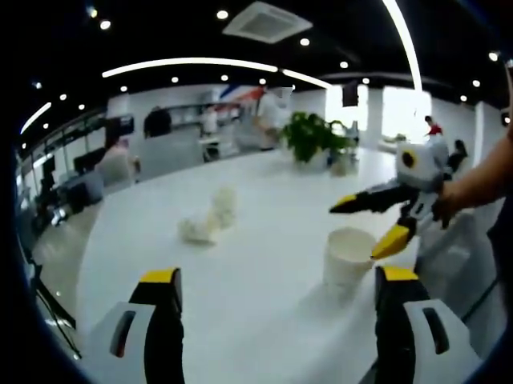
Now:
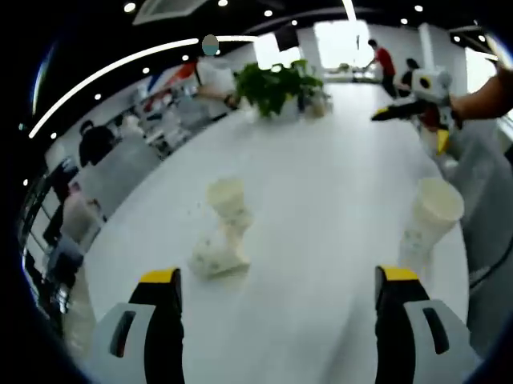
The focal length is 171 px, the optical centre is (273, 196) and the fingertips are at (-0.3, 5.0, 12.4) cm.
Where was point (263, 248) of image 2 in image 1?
[229, 240]
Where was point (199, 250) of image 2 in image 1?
[190, 218]
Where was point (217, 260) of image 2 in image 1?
[195, 226]
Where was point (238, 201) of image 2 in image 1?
[229, 203]
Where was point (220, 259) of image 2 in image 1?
[197, 228]
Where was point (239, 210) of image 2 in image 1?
[227, 209]
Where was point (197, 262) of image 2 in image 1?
[183, 223]
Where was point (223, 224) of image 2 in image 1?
[211, 212]
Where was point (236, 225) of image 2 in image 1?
[221, 219]
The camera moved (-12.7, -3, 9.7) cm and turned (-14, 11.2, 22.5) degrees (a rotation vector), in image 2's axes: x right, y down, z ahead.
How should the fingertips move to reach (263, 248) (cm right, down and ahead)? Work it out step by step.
Same point in image 1: (229, 240)
Lens distortion: small
Without the rotation = (229, 240) rotated by (14, -11.2, -22.5) degrees = (208, 220)
Shift in x = 208 - 263 = -55 px
Pixels from centre = 208 - 273 = -65 px
Depth = (focal length * move right - pixels from centre * move ahead) / shift = (171 * (-12.7) - (-65) * 9.7) / (-55) = (-2171.7 - (-630.5)) / (-55) = -1541.2 / (-55) = 28.0 cm
Right of the camera ~ -1.7 cm
Down from the camera ~ 8.9 cm
Offset = (right, down, depth) - fingertips = (-1.7, 8.9, 28.0) - (-0.3, 5.0, 12.4) = (-1.4, 3.9, 15.6) cm
Is that point where the fingertips would close? no
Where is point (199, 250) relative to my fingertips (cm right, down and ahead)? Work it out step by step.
Same point in image 1: (190, 218)
Lens distortion: small
Without the rotation = (190, 218) rotated by (14, -11.2, -22.5) degrees = (156, 217)
Shift in x = 156 - 199 = -43 px
Pixels from centre = 156 - 273 = -117 px
Depth = (focal length * move right - pixels from centre * move ahead) / shift = (171 * (-12.7) - (-117) * 9.7) / (-43) = (-2171.7 - (-1134.9)) / (-43) = -1036.8 / (-43) = 24.1 cm
Right of the camera ~ -11.5 cm
Down from the camera ~ 8.4 cm
Offset = (right, down, depth) - fingertips = (-11.5, 8.4, 24.1) - (-0.3, 5.0, 12.4) = (-11.2, 3.4, 11.7) cm
Is that point where the fingertips would close? no
